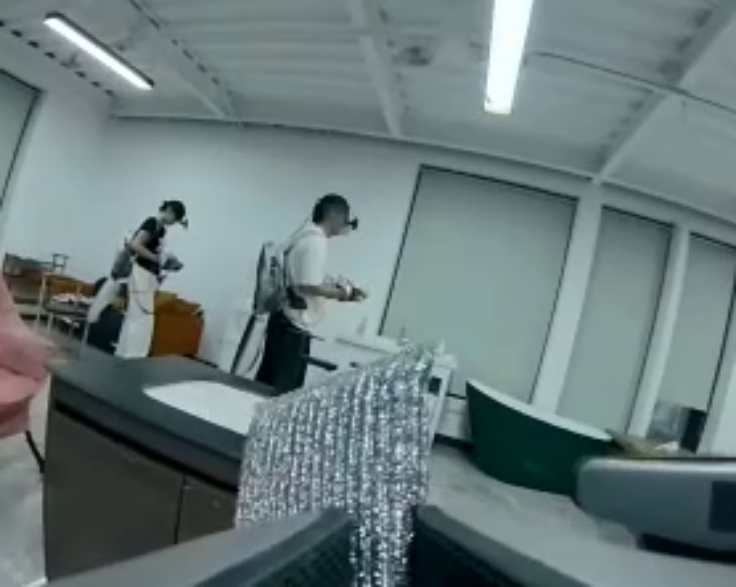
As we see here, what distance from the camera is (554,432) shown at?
9.045 ft

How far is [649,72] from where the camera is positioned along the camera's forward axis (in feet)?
6.73

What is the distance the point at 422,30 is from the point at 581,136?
1.67m

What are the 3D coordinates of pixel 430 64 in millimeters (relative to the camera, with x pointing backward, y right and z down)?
(-2274, 375, -1413)

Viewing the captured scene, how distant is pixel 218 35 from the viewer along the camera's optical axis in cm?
291.2

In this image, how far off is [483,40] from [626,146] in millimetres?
1503

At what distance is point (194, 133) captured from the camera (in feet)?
13.91

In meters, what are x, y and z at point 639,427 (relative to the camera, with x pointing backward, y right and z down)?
(-3.168, 2.535, 1.223)

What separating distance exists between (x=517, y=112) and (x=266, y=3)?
82.65 inches

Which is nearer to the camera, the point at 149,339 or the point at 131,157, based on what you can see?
the point at 149,339

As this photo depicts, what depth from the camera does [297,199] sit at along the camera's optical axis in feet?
13.08

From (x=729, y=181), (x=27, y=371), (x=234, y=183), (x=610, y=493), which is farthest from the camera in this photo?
(x=234, y=183)

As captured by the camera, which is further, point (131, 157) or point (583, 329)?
point (131, 157)

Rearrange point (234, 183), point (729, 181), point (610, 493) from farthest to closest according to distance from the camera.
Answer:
point (234, 183)
point (729, 181)
point (610, 493)

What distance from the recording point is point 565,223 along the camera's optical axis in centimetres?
361.5

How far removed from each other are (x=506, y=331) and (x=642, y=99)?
2.25 m

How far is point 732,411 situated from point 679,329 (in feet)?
3.17

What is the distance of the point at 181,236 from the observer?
4.12m

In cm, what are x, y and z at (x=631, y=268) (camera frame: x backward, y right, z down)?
(-341.2, 251.4, -26.9)

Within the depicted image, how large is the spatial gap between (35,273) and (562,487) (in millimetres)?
5409

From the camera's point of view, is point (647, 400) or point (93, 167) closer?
point (647, 400)

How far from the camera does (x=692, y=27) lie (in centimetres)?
156.5

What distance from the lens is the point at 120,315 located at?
324.7 cm
